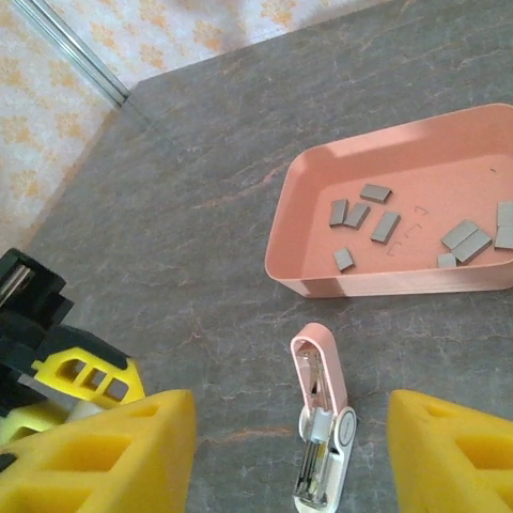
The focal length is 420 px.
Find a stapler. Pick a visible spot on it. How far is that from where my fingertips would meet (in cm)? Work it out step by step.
Where the fingertips would meet: pixel (292, 410), depth ≈ 9.3 cm
Stapler: pixel (320, 407), depth ≈ 25.8 cm
Forward = object depth - fingertip depth = 25.8 - 9.3 = 16.5 cm
Right of the fingertips ≈ 1.8 cm
Down from the fingertips ≈ 6.1 cm
Straight-line distance = sqrt(forward^2 + right^2 + down^2) = sqrt(16.5^2 + 1.8^2 + 6.1^2) = 17.7 cm
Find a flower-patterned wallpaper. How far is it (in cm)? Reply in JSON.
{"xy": [10, 128], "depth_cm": 71.2}
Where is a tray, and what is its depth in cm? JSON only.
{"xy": [404, 283], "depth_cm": 27.2}
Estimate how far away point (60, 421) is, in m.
0.191
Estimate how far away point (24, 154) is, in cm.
73.2
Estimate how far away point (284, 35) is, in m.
0.608
